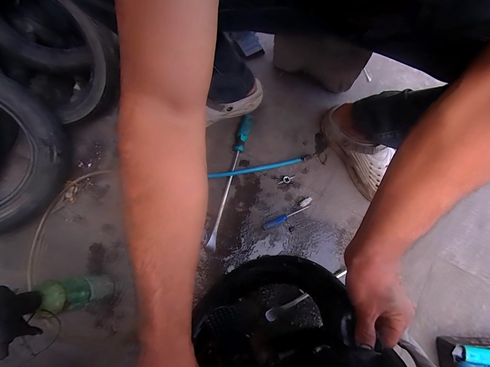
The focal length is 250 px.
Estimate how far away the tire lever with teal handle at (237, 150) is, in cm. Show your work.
Opposite edges: (247, 114), (208, 248)
Actual span ~ 35.9 cm
Span in pixels = sqrt((247 - 208)**2 + (248 - 114)**2) = 140 px
Depth = focal length * actual span / span in pixels = 250 * 35.9 / 140 = 64.1 cm
